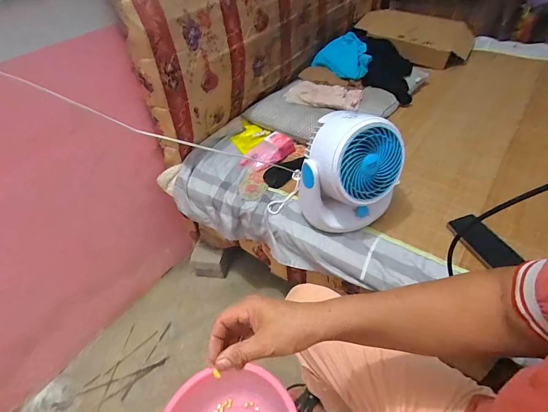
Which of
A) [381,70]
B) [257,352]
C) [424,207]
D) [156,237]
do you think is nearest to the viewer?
[257,352]

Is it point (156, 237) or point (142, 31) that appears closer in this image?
point (142, 31)

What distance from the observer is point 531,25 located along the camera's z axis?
2.046 metres

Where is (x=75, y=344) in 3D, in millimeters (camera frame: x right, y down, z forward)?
(-623, 434, 1018)

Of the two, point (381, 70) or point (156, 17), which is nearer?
point (156, 17)

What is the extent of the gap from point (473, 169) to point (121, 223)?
103.7cm

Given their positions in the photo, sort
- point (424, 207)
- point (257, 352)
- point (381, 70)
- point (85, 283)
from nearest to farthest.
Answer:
point (257, 352)
point (424, 207)
point (85, 283)
point (381, 70)

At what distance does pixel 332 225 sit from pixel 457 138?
1.907 feet

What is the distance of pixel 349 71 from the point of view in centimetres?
120.0

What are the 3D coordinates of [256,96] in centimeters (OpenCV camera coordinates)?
(-6.2, -38.5, 113.9)

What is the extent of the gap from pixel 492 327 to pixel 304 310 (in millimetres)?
204

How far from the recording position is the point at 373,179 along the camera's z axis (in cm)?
69.2

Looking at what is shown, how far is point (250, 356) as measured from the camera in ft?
1.142

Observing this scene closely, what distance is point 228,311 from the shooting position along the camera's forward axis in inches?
14.48

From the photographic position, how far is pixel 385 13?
5.181ft

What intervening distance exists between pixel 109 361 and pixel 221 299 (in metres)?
0.373

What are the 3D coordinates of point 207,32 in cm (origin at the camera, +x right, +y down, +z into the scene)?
(-17.8, -46.4, 86.7)

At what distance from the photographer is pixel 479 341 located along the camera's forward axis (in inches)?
13.84

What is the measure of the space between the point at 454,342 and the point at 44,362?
1112 millimetres

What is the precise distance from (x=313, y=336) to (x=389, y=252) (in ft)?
1.517

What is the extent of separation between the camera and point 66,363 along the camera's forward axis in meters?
1.007

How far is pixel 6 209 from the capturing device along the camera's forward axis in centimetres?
74.8

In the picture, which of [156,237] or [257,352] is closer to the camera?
[257,352]
